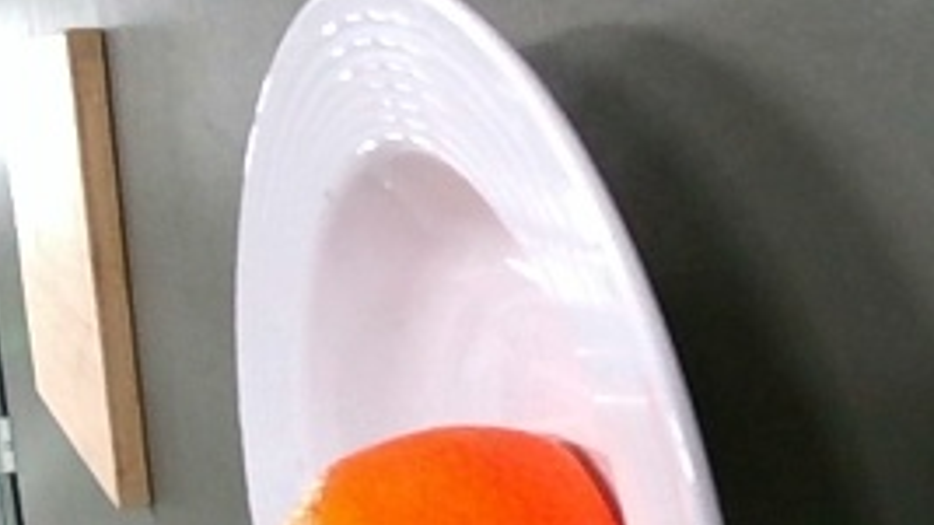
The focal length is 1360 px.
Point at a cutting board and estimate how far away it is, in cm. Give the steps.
Location: (64, 166)
Edge pixels: (50, 35), (95, 478)
Size in the image = √((95 − 50)² + (478 − 35)²) = 445 px
Physical size ≈ 23.3 cm
Depth = focal length × physical size ÷ size in the image = 1360 × 23.3 ÷ 445 = 71.2 cm
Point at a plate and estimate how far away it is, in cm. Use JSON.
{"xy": [435, 253], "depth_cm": 27.0}
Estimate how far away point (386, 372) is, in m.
0.298
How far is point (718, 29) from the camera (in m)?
0.203
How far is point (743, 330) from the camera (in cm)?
20.7
